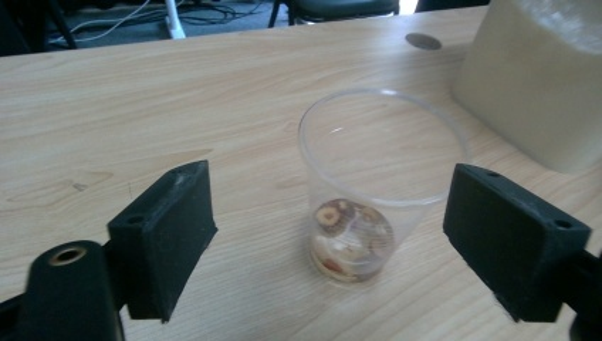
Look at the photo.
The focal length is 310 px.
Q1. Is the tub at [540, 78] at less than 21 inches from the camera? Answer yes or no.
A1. Yes.

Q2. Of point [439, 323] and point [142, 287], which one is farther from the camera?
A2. Point [439, 323].

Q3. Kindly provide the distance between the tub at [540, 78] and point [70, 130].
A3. Approximately 15 inches.

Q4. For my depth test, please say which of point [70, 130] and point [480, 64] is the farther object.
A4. Point [480, 64].

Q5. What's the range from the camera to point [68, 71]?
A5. Approximately 12 inches.

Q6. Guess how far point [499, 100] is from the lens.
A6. Approximately 11 inches.

